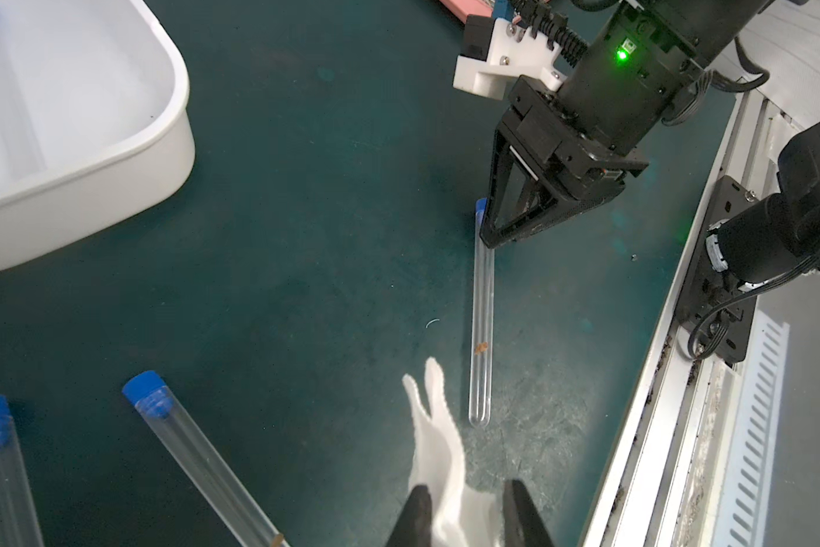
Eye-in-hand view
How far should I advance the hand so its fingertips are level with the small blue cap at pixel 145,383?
Roughly 9.7 cm.
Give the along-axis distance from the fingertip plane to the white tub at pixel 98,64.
About 23.2 cm, forward only.
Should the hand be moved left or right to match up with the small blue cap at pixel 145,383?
For the small blue cap at pixel 145,383, it's left.
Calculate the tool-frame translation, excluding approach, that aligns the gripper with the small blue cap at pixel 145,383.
The sideways and vertical offset from the gripper's axis to the small blue cap at pixel 145,383 is 16.6 cm left and 4.4 cm down.
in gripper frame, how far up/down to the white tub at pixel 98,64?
The up/down offset of the white tub at pixel 98,64 from the tool axis, in the gripper frame, is 9.4 cm up.
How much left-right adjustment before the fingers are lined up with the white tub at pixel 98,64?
I'd say 24.5 cm left.
